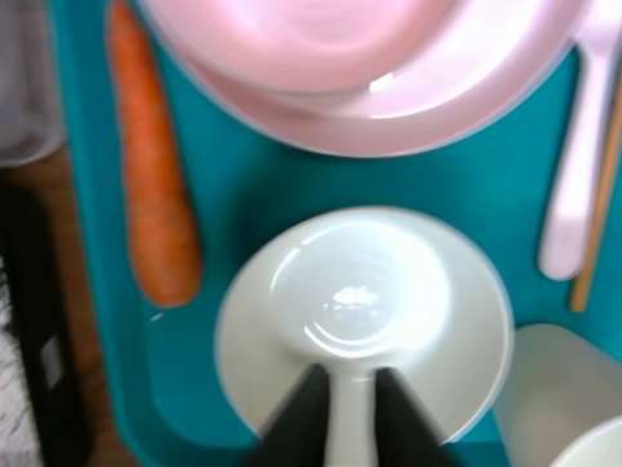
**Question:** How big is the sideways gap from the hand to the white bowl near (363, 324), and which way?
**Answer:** Right by 0.006 m

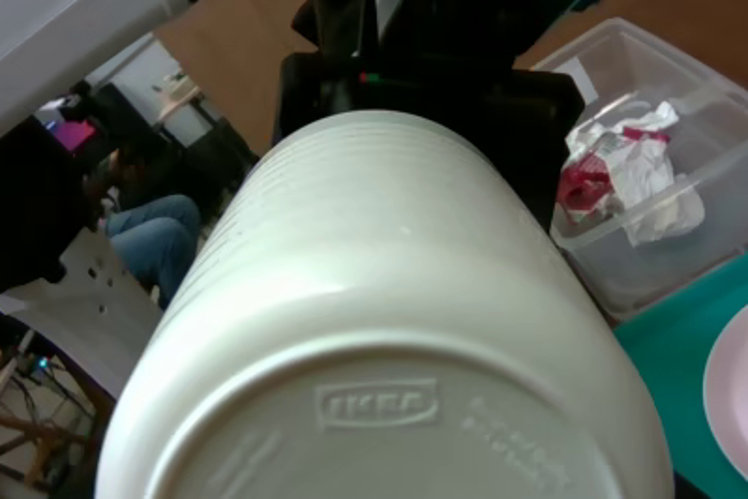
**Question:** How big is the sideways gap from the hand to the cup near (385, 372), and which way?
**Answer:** Right by 0.001 m

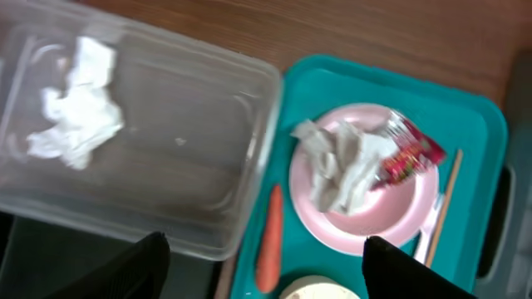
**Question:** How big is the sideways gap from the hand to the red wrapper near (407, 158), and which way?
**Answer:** Right by 0.143 m

